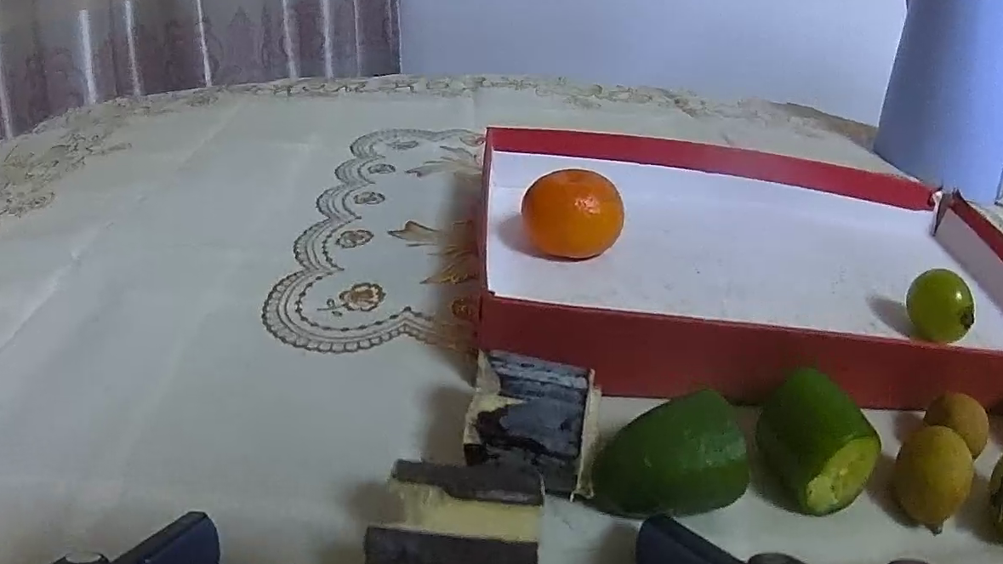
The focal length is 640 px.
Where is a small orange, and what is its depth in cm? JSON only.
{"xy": [572, 210], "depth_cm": 25.4}
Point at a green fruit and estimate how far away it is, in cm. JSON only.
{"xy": [681, 459], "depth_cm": 14.6}
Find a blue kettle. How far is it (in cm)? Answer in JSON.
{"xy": [949, 125], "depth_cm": 40.1}
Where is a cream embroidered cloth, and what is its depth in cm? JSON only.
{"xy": [208, 298], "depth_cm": 25.0}
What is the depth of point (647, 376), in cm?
18.8
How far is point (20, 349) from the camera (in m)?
0.221
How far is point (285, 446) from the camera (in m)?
0.181
